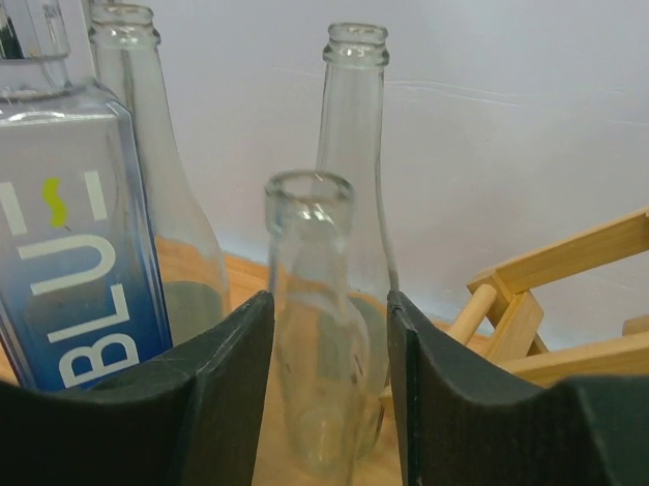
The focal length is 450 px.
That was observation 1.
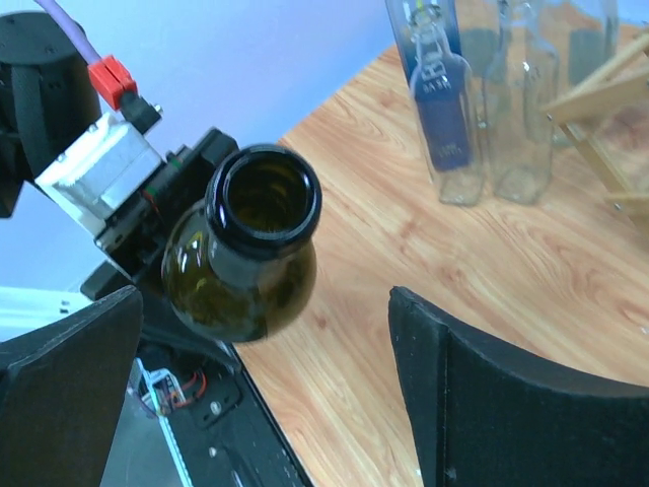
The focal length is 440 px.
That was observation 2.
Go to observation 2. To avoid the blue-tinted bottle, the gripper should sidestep left.
